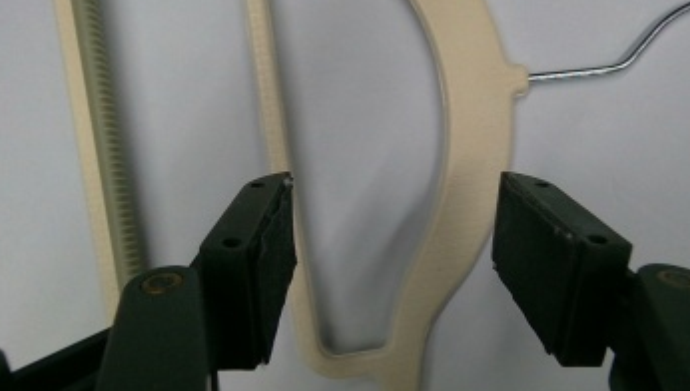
**How much distance separates the camera from the hook at pixel (665, 22)? Give it in mm.**
117

**Who is nearer to the camera, the spot at pixel (292, 370) or the spot at pixel (663, 276)?**
spot at pixel (663, 276)

**how far the hook at pixel (665, 22) from the spot at pixel (395, 4)
Give it in mm.**
76

